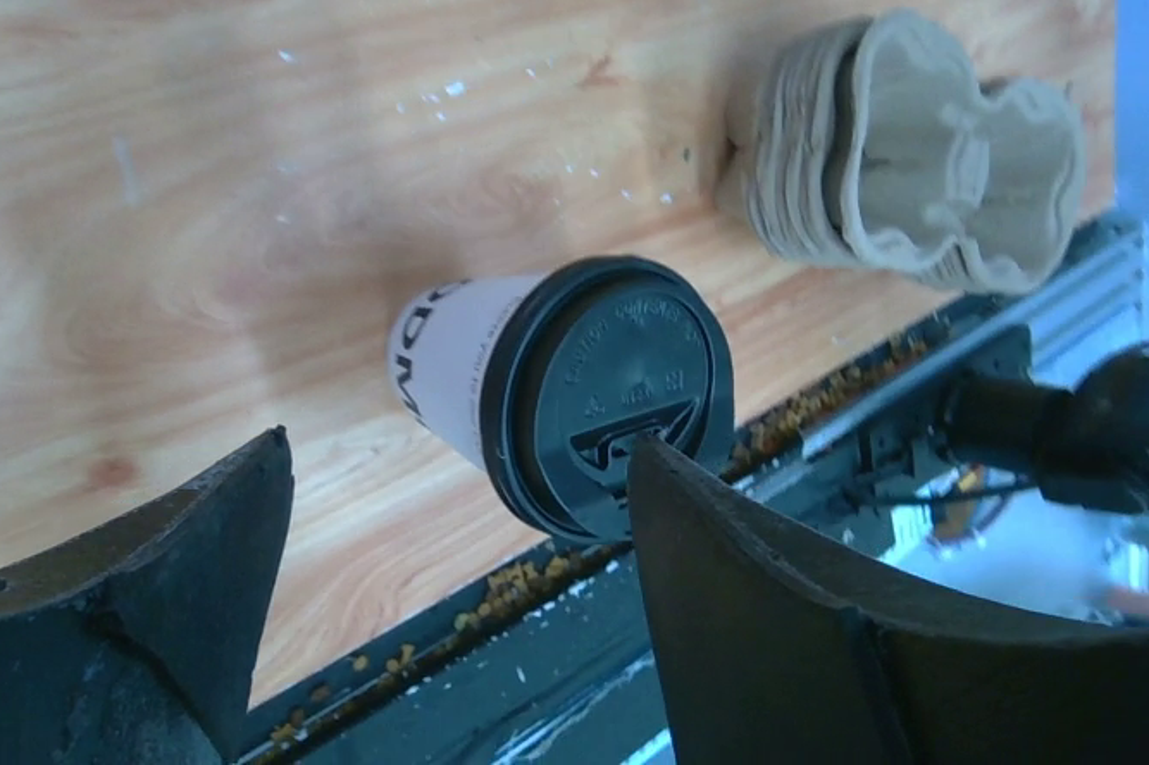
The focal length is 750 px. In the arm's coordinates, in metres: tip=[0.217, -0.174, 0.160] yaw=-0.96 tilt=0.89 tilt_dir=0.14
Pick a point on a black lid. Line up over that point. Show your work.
Black lid: at (607, 376)
Spot straight below the gripper: (264, 357)
Error right in the picture ≈ 0.069 m
Error up in the picture ≈ 0.005 m (as if seen from straight overhead; perspective puts the point's pixel below the landing spot)
Picture right, in the arm's axes = (cos(yaw), sin(yaw)) = (cos(-0.96), sin(-0.96)) = (0.574, -0.819)
Picture up, in the arm's axes = (-sin(yaw), cos(yaw)) = (0.819, 0.574)
Move = error right * picture right + error up * picture up = 0.069 * (0.574, -0.819) + 0.005 * (0.819, 0.574) = (0.044, -0.054) m
Goal = tip + move = (0.217, -0.174) + (0.044, -0.054) = (0.261, -0.228) m
Length of the move = sqrt(0.044^2 + (-0.054)^2) = 0.070 m
Already lined up (within 0.02 m)? 0.070 >= 0.02, so no
